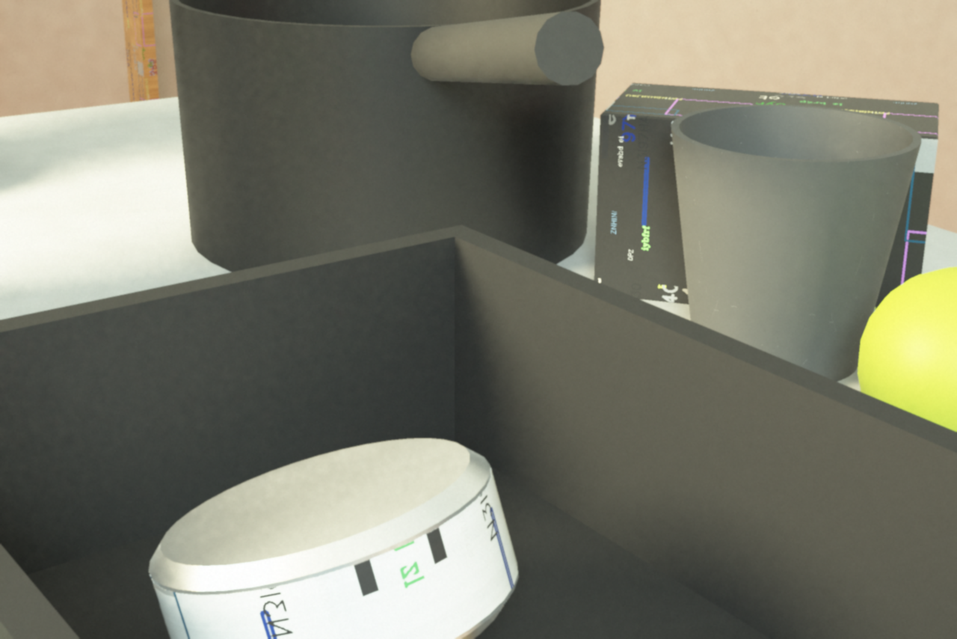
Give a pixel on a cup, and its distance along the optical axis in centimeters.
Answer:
[790,224], 50.6 centimeters

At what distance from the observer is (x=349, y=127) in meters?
0.603

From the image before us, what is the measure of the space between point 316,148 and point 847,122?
21.5 cm

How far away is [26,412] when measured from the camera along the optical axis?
1.279 ft

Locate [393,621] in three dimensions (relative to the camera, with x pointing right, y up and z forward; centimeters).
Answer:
(-1.8, -6.6, 31.6)

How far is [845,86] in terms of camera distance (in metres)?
2.812

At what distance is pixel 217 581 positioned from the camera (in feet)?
1.043

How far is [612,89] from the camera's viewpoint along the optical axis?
2936 millimetres

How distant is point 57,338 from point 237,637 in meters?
0.113

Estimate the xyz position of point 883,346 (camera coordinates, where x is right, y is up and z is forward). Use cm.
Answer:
(12.8, -0.9, 46.1)

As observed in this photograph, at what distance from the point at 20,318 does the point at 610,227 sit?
29.3 cm

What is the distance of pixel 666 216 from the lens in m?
0.609

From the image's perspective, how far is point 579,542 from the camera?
42.3 centimetres

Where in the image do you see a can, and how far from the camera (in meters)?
(344, 550), 0.314 meters

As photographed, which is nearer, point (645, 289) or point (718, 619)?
point (718, 619)

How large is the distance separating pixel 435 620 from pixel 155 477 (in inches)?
5.15

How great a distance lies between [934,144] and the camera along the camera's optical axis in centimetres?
56.7

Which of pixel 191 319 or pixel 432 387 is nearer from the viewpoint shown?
pixel 191 319

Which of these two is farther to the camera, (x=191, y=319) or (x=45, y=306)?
(x=45, y=306)
